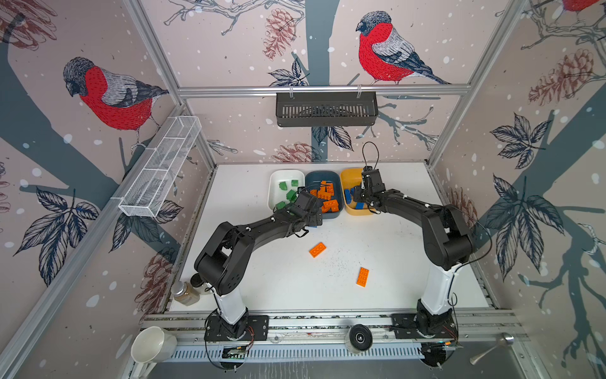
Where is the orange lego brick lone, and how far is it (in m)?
(363, 273), 0.856 m
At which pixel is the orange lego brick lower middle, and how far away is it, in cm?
(333, 204), 104.1 cm
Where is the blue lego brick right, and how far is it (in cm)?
(348, 202), 105.4 cm
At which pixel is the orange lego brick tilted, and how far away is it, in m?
(319, 248), 0.920 m
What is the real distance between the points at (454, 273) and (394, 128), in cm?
75.5
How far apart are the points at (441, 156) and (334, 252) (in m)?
0.78
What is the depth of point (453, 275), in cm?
55.7
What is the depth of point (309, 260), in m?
0.90
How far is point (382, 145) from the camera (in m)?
1.20
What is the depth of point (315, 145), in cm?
119.7
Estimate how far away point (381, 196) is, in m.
0.73
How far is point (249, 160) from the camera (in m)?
1.27
